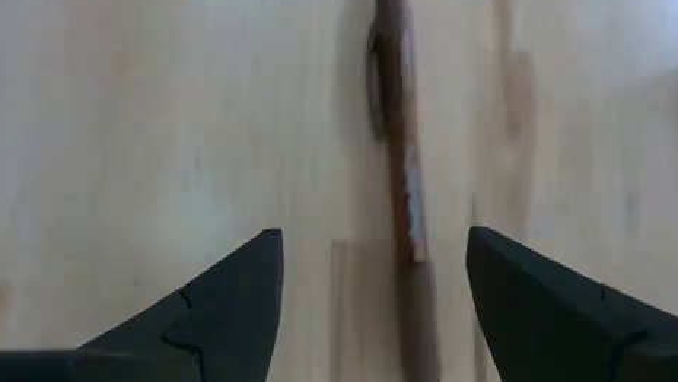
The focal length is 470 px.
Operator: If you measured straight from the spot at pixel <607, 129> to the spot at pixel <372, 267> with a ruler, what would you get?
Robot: 0.09m.
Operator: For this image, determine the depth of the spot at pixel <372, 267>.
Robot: 0.14m.
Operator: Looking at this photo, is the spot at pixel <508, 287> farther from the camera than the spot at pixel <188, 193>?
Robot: Nope.
